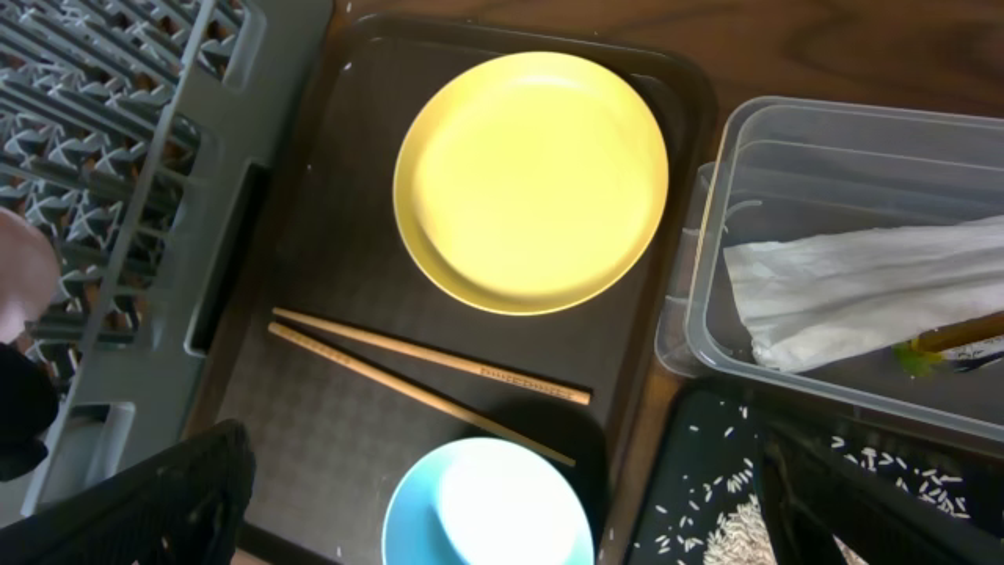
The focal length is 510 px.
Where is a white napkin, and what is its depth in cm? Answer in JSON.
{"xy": [841, 292], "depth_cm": 29.0}
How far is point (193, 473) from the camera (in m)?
0.083
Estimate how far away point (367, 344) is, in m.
0.365
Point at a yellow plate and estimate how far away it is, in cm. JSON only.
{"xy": [531, 174], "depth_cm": 36.2}
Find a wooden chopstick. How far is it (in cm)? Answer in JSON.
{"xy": [559, 391], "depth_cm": 33.1}
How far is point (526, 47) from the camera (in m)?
0.383
